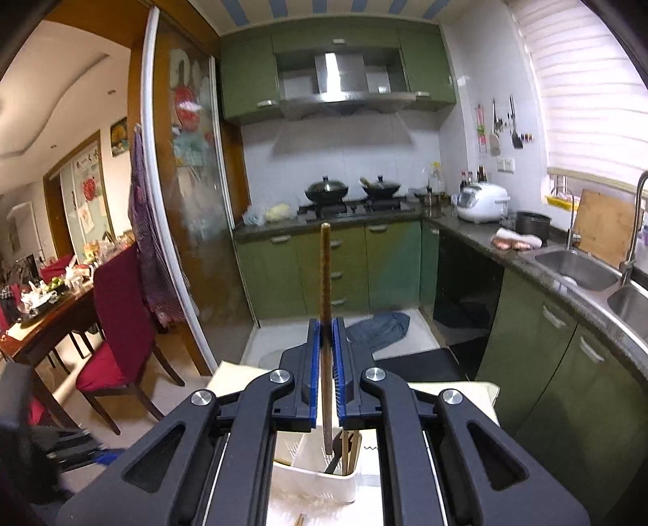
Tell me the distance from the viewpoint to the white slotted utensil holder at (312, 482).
0.2 meters
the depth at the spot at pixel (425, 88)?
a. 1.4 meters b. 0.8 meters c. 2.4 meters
a
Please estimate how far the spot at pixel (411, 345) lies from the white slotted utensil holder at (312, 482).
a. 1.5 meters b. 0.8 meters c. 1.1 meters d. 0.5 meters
a
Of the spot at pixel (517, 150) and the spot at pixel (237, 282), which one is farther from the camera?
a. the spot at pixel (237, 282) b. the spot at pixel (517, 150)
a
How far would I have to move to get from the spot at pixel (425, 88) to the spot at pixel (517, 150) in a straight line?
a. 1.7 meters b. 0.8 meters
b
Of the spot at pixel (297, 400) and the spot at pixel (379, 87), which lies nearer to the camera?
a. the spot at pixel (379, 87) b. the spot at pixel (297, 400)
b
